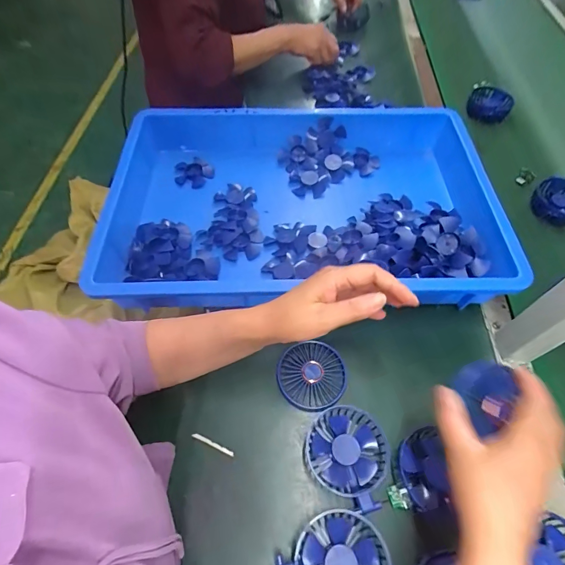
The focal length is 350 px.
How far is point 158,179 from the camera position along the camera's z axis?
0.614 m

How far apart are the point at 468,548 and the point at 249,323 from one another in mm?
238

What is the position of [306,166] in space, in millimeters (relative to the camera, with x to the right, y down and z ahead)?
(42, -205, 617)

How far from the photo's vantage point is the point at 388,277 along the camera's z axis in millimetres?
324

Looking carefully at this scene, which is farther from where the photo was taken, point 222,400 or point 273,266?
point 273,266

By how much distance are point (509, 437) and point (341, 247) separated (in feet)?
1.011

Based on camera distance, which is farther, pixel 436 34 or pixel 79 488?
pixel 436 34

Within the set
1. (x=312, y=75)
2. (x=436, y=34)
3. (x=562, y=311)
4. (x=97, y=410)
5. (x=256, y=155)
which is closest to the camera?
(x=97, y=410)

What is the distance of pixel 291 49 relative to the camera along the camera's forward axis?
28.40 inches

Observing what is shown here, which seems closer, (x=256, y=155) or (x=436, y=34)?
(x=256, y=155)

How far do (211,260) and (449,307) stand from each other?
0.345m

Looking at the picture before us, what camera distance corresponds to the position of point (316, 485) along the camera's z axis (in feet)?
1.278

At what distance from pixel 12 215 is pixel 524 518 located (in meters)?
1.850

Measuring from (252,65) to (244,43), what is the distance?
0.044 m

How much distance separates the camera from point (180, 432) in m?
0.411

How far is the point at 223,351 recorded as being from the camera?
36.6cm

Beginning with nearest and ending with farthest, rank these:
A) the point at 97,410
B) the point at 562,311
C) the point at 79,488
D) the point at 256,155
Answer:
the point at 79,488 → the point at 97,410 → the point at 562,311 → the point at 256,155

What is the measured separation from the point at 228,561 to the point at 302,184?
1.715 ft

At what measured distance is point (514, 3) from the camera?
1044 mm

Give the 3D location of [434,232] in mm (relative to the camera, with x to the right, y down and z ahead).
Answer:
(216, -71, 494)

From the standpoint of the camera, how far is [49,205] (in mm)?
1300

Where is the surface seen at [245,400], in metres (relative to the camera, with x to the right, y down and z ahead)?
(-0.046, 0.147, 0.436)

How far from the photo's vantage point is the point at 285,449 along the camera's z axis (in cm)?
40.3
